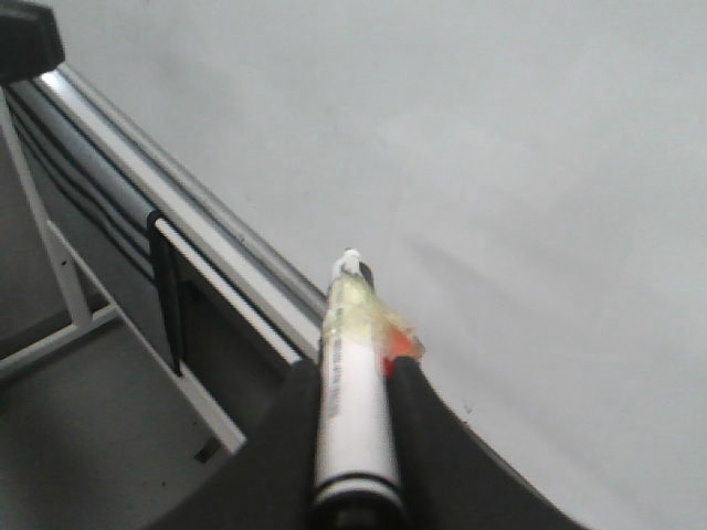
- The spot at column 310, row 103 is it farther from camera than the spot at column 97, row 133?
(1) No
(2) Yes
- 1
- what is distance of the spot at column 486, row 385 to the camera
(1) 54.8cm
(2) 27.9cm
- 2
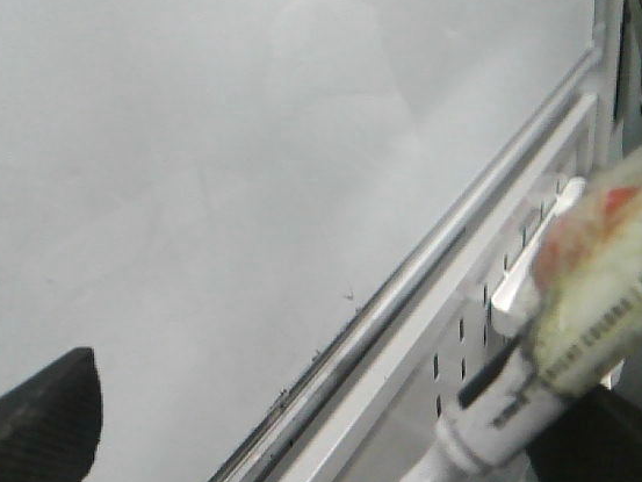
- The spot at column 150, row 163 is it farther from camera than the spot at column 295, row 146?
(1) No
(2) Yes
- 1
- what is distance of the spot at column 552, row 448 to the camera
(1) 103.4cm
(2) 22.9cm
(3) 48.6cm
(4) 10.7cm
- 4
